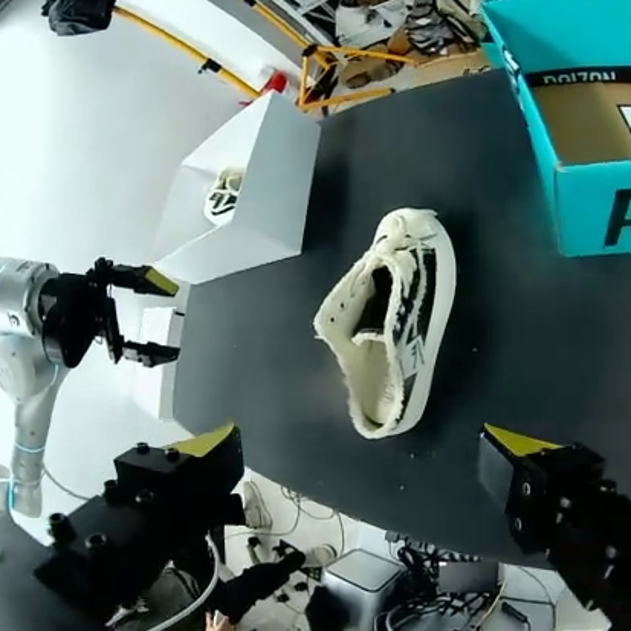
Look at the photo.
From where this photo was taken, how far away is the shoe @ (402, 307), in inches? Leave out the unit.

11.6

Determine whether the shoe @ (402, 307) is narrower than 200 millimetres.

yep

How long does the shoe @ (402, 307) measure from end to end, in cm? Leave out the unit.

24.2

